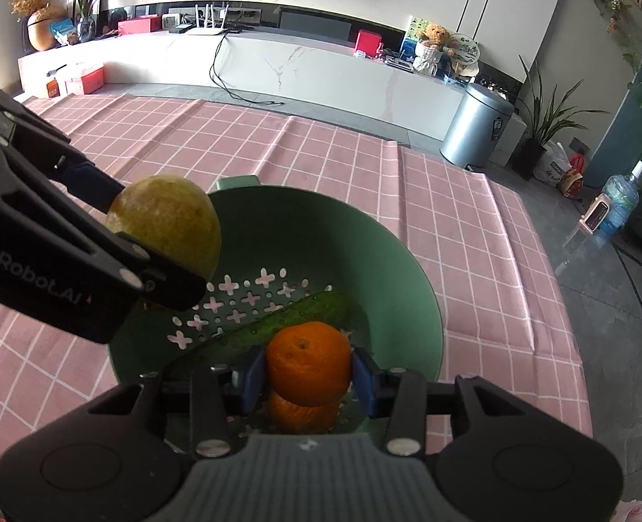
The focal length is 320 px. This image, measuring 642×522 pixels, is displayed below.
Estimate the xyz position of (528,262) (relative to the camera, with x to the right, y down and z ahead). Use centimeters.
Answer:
(28.7, -0.2, 38.2)

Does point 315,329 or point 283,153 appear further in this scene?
point 283,153

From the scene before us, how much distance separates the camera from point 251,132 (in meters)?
0.439

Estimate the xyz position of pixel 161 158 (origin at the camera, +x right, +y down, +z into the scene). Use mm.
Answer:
(-202, -133, 365)

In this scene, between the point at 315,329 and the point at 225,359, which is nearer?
the point at 315,329

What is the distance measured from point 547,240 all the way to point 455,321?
132.2 centimetres

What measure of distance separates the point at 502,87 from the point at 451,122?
0.471 metres

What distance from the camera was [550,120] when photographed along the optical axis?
1329 mm

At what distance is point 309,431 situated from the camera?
0.172 m

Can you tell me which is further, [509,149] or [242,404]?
[509,149]

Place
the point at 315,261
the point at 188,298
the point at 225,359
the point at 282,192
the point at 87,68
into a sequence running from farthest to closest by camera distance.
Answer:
the point at 87,68
the point at 315,261
the point at 282,192
the point at 225,359
the point at 188,298

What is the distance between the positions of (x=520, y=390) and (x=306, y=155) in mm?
378

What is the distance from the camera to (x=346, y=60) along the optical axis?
134.3cm

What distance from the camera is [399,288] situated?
0.727 ft

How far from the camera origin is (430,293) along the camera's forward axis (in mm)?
196

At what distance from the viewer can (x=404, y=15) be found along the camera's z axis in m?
1.300

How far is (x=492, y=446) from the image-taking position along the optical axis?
51 millimetres

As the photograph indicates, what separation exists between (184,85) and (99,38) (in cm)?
77.3

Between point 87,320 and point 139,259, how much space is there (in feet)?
0.097

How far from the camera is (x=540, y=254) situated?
40.4 centimetres

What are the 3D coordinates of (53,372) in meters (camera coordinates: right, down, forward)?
(-0.208, 0.083, 0.176)

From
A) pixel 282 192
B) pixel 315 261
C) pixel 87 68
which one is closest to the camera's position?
pixel 282 192

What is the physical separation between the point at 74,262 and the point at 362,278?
0.212m
